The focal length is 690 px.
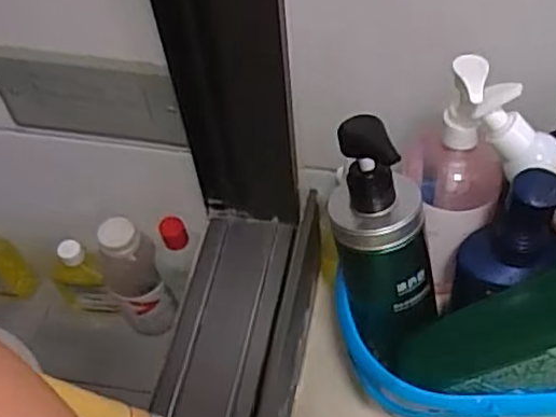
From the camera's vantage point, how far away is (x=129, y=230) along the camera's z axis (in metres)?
0.721

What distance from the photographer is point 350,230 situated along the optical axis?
44.6 centimetres

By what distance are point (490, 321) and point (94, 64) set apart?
373mm

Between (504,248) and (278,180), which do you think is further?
(278,180)

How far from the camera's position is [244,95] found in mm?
589

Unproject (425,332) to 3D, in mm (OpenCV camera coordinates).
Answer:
(102, 86, 467)

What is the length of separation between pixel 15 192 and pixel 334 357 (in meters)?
0.396

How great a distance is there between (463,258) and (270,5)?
228 millimetres

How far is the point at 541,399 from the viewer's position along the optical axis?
0.439m

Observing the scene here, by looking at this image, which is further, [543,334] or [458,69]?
[458,69]

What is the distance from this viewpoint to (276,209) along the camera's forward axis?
2.220 ft

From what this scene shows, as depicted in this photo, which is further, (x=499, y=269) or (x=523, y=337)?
(x=499, y=269)

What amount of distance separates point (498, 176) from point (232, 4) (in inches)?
9.00

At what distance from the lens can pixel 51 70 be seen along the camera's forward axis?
0.604 meters

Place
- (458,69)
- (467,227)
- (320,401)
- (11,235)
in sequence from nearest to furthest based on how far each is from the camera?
(458,69) → (467,227) → (320,401) → (11,235)

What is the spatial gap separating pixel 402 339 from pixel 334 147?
20.5cm

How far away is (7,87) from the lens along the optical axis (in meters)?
0.631

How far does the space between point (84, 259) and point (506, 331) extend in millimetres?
520

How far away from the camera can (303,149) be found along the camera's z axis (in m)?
0.621

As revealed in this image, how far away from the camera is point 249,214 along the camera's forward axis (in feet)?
2.249

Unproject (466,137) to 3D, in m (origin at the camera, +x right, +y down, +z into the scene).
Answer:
(0.126, -0.047, 0.455)

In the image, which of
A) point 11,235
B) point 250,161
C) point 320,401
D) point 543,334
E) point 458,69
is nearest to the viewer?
point 543,334

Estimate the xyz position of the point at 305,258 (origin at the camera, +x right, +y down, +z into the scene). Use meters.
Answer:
(0.028, 0.048, 0.668)
